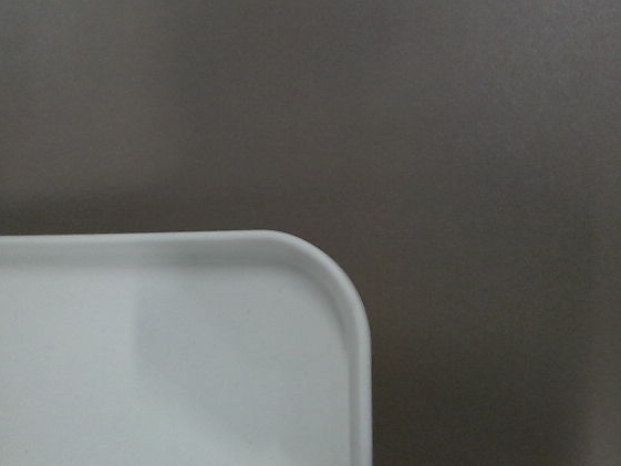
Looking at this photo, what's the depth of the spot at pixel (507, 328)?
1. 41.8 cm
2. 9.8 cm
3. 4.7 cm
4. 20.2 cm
4

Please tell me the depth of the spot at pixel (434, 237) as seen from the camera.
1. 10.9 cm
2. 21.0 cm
2

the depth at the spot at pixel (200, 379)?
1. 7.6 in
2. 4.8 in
1

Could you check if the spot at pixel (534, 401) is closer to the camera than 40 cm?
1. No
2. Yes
2

